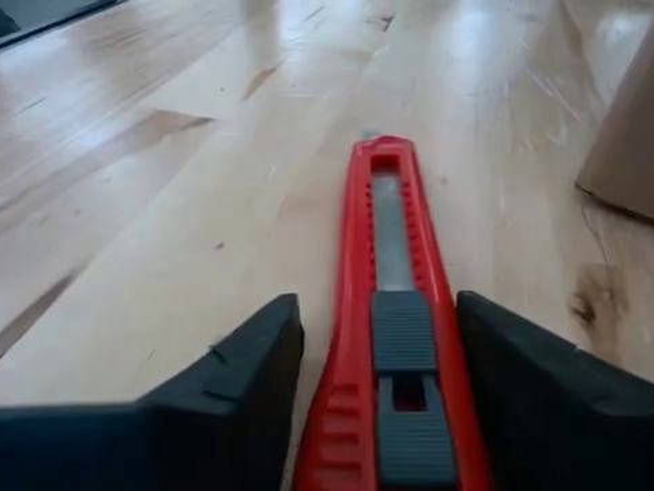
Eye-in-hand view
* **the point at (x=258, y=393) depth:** 0.07 m
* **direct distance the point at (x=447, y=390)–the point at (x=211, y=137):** 0.14 m
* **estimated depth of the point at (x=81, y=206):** 0.14 m
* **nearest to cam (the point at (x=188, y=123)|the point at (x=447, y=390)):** the point at (x=447, y=390)
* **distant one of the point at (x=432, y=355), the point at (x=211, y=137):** the point at (x=211, y=137)
